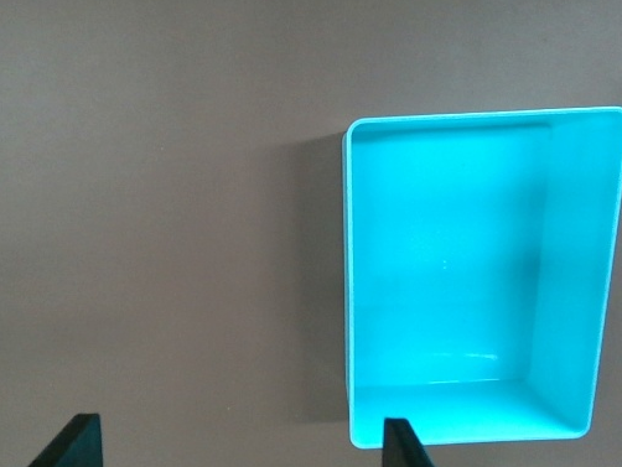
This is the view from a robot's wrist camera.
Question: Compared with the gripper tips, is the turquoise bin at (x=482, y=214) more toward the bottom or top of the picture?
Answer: The turquoise bin at (x=482, y=214) is nearer the top of the picture than the gripper tips.

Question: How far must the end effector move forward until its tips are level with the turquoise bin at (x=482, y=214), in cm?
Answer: The turquoise bin at (x=482, y=214): 36.6 cm.

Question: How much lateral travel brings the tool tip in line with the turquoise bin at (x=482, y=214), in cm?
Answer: Close to 23.8 cm to the right.

